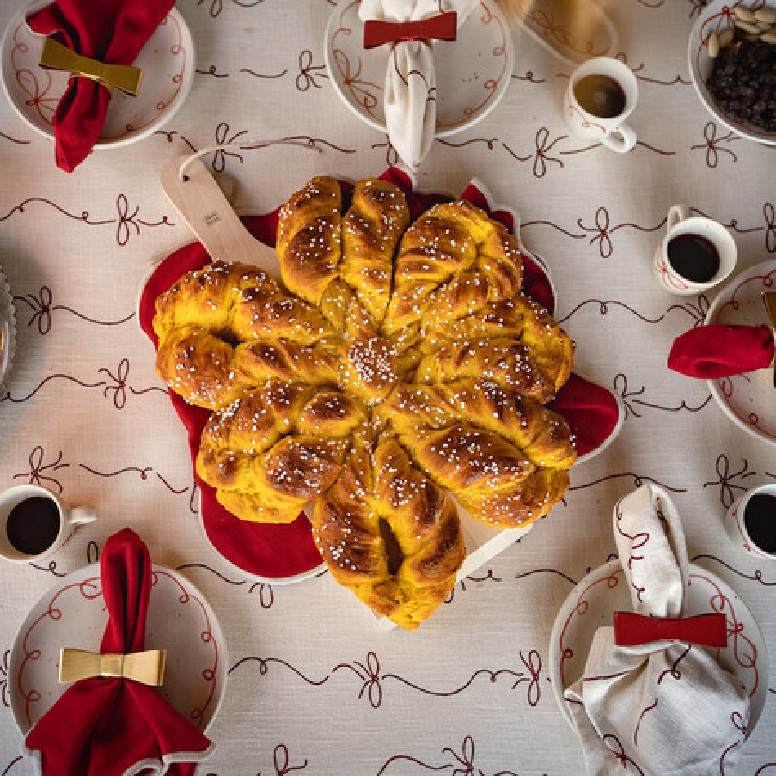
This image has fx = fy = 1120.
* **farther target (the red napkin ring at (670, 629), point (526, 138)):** point (526, 138)
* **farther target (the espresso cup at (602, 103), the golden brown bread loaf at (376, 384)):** the espresso cup
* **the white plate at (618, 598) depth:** 0.99 m
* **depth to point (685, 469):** 1.04 m
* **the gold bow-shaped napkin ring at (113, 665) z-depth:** 0.92 m
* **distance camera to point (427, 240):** 0.95 m
